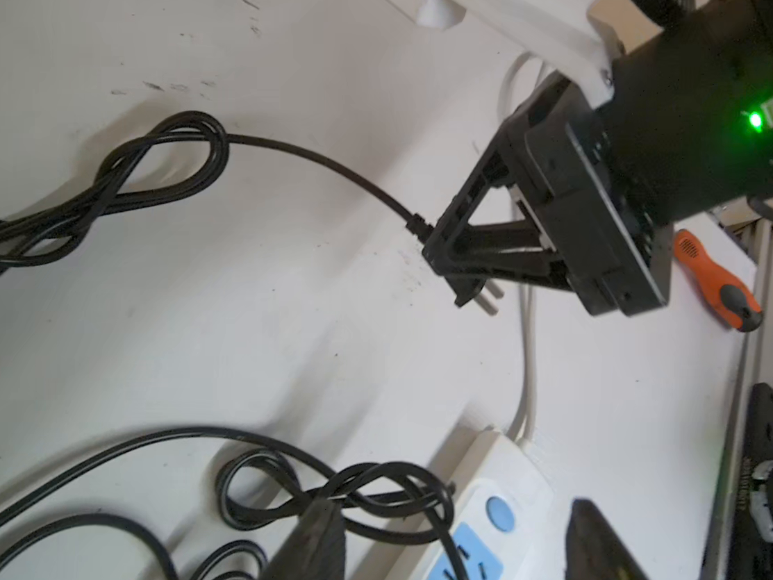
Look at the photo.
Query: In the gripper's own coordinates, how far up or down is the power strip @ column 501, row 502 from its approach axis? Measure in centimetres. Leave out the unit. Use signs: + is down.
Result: +14.3
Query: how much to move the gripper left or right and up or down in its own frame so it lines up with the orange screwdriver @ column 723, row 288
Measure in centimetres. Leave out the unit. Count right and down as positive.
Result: (+24.8, +12.8)
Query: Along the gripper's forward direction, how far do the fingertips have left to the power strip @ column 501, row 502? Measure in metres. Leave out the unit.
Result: 0.113
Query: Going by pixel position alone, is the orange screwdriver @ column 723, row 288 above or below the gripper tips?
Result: above
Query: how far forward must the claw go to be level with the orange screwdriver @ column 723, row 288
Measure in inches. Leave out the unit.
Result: 12.2
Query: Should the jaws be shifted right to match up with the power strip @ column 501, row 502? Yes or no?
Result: yes
